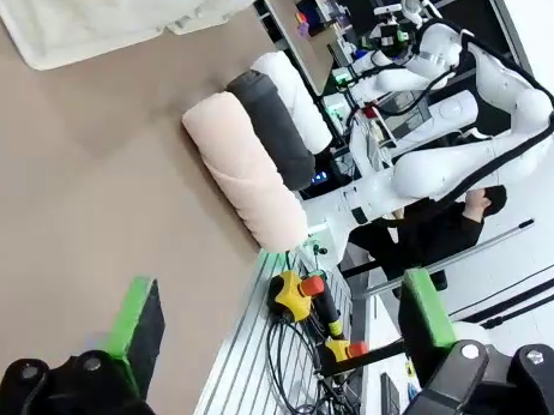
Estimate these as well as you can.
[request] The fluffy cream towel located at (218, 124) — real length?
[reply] 21.4 cm
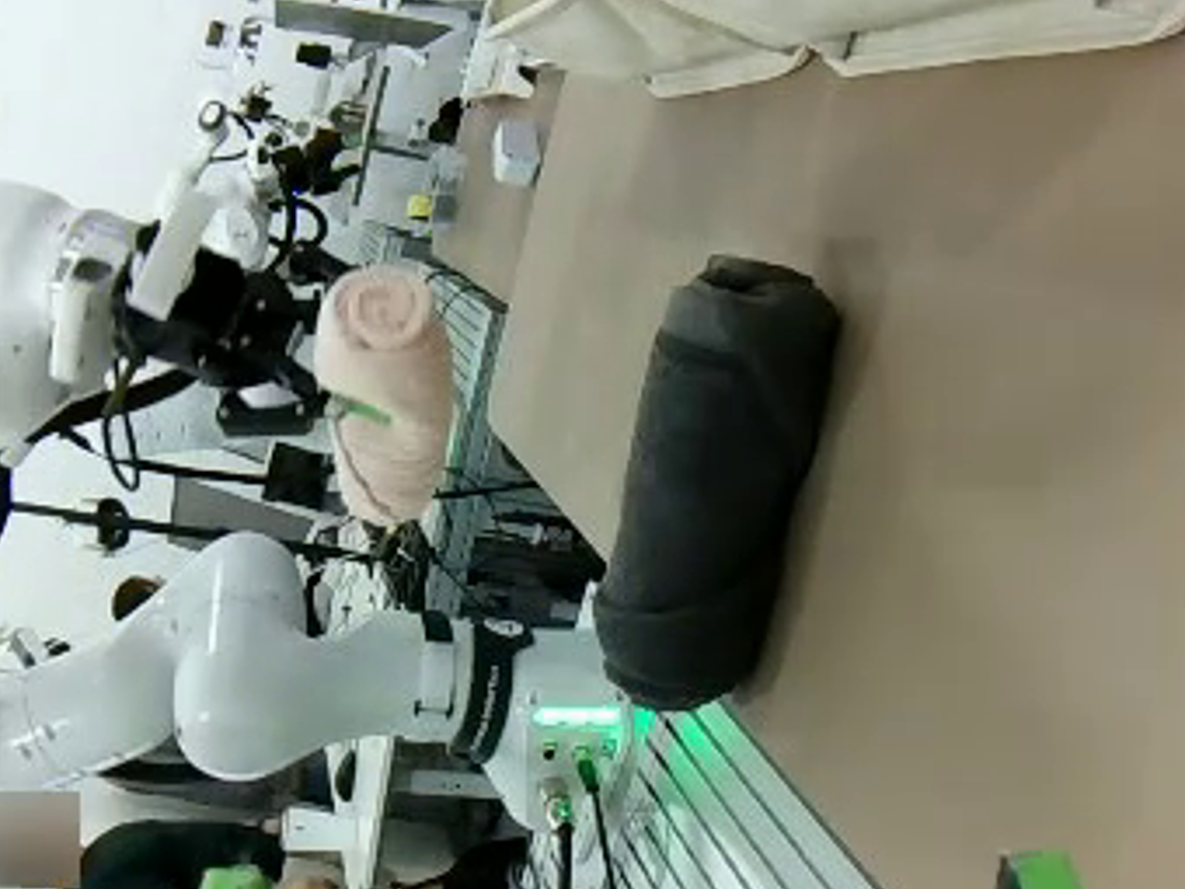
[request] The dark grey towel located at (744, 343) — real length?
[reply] 20.7 cm
